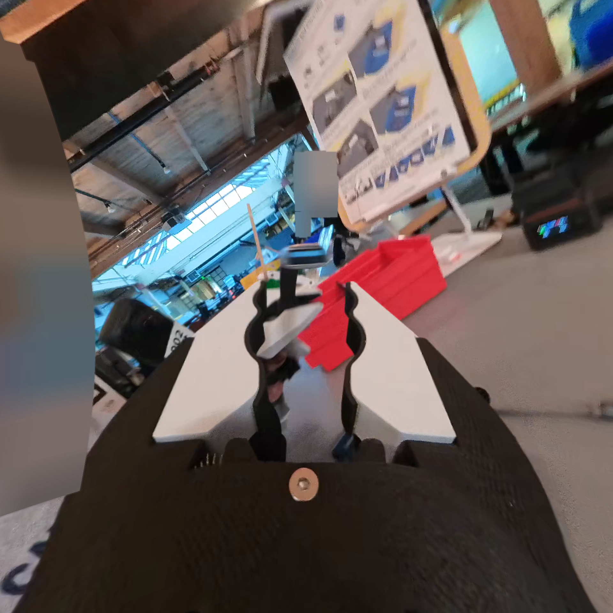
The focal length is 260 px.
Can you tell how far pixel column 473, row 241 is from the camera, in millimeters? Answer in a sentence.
From the viewpoint of this photo, pixel column 473, row 241 is 544 millimeters away.
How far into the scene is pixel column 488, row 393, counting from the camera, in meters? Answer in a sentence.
Pixel column 488, row 393 appears at a camera distance of 0.252 meters.
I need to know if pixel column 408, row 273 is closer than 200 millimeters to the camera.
No.
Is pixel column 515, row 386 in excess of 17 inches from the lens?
No.
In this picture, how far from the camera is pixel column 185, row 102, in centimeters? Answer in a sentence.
Pixel column 185, row 102 has a depth from the camera of 359.5 centimeters.
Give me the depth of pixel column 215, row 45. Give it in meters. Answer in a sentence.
The distance between the lens and pixel column 215, row 45 is 3.077 meters.
